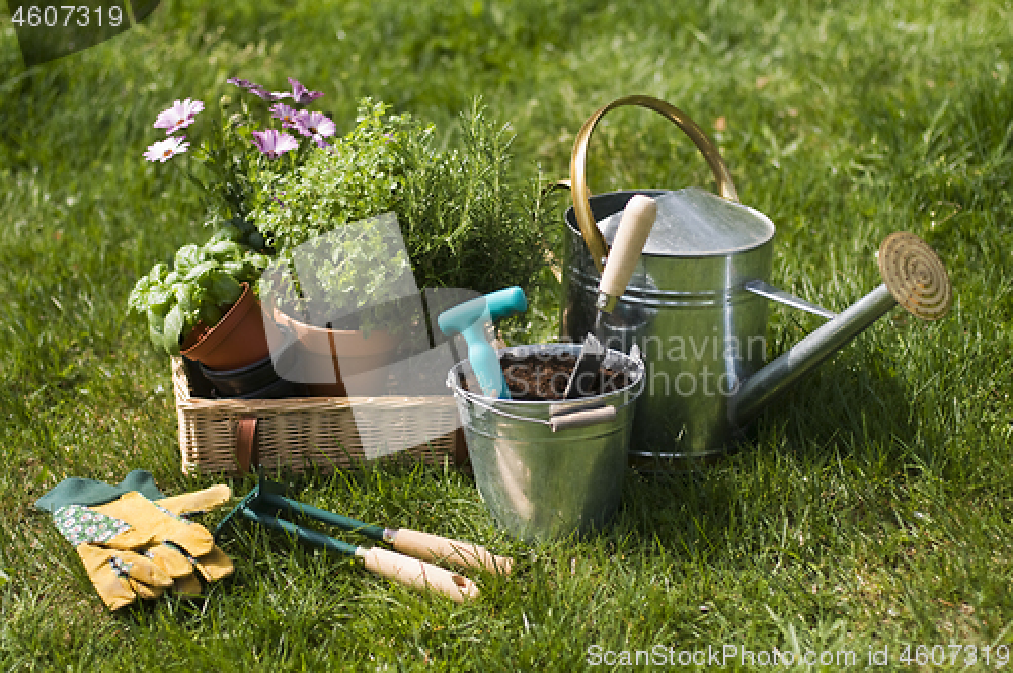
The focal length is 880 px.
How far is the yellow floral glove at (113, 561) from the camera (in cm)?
173.8
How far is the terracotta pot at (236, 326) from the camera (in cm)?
201.8
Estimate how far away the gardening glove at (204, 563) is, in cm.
176.4
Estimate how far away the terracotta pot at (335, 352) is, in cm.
210.0
